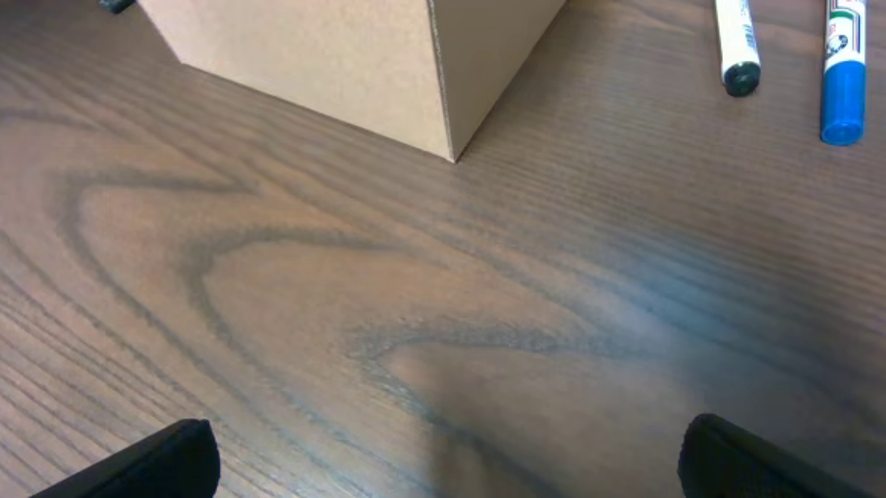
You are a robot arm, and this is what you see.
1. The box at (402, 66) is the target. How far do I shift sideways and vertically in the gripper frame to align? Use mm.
17 millimeters to the left / 64 millimeters up
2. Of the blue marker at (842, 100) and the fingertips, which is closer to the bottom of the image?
the fingertips
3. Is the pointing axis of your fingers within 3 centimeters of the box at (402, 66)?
no
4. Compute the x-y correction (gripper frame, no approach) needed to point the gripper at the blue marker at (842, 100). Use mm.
175 millimeters to the right / 51 millimeters up
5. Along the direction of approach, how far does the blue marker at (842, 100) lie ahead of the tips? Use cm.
15.7 centimeters
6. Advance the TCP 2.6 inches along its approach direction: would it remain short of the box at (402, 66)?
yes
